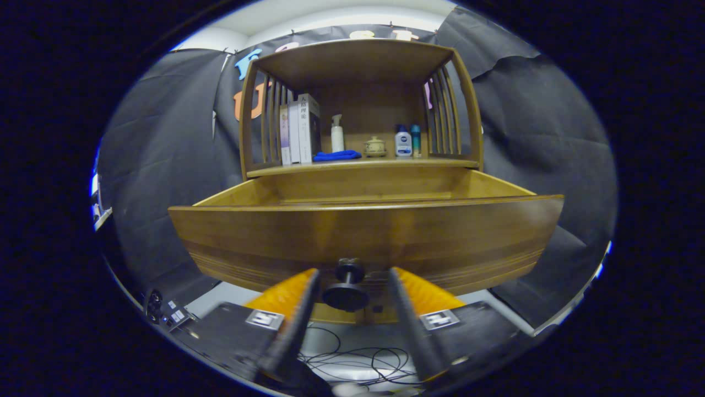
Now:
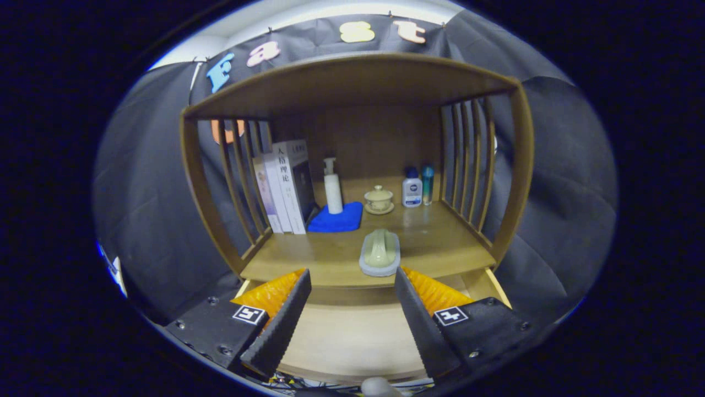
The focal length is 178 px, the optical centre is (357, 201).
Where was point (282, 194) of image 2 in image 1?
[298, 129]
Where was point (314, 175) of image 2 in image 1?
[322, 129]
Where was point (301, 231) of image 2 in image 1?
[307, 160]
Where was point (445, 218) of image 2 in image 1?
[430, 157]
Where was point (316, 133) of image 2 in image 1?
[328, 100]
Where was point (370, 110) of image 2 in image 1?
[369, 86]
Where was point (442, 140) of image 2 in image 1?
[424, 106]
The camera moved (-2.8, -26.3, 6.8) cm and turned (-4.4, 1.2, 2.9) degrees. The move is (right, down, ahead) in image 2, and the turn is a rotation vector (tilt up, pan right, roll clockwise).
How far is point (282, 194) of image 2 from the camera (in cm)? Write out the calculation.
In image 1: (298, 129)
Lens distortion: too large to triangulate
Estimated depth ≈ 39.7 cm
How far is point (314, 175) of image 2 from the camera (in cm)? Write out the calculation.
In image 1: (322, 129)
Lens distortion: too large to triangulate
Estimated depth ≈ 53.1 cm
